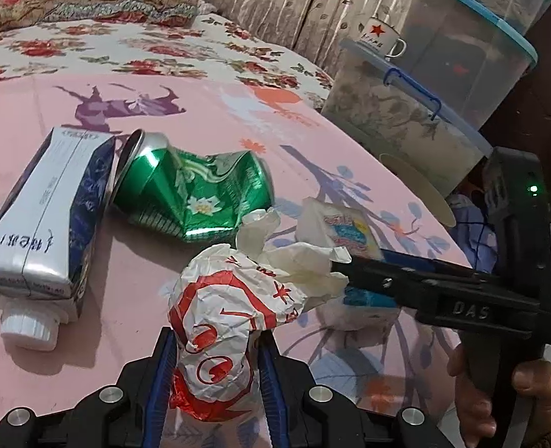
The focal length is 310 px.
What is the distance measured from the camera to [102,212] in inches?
6.17

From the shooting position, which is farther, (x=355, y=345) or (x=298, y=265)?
(x=355, y=345)

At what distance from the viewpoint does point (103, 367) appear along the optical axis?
0.391 ft

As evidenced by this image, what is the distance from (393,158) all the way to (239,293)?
67.0 centimetres

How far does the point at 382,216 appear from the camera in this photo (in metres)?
0.383

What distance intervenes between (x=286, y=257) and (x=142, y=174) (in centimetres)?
9.6

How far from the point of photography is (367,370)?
0.197 m

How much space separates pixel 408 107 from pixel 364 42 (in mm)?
195

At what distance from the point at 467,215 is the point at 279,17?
51.01 inches

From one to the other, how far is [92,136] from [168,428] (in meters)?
0.172

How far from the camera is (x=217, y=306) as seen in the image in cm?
9.7

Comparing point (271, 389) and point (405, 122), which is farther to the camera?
point (405, 122)

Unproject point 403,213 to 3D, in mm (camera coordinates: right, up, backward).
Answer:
(189, 20, -431)

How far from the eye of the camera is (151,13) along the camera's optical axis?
1176mm

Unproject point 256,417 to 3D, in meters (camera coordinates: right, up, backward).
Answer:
(-0.007, -0.099, -0.138)

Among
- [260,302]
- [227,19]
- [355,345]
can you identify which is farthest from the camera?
[227,19]

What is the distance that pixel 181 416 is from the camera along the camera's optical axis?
12.1 cm

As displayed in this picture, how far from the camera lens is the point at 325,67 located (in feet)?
4.610

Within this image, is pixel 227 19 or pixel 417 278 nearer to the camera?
pixel 417 278

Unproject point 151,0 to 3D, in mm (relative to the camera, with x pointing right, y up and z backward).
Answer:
(-538, 1149, -1174)

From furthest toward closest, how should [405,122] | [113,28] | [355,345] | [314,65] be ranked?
[314,65], [113,28], [405,122], [355,345]

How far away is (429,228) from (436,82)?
1.560ft

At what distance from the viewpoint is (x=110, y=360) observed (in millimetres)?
124
